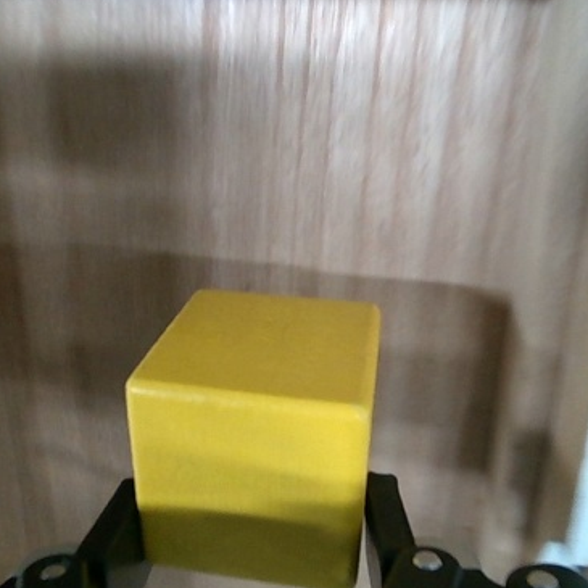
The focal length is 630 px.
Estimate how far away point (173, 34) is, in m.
0.187
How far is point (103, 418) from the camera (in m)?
0.245
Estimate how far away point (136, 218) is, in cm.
21.1
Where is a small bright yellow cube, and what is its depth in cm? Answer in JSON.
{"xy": [250, 400], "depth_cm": 12.4}
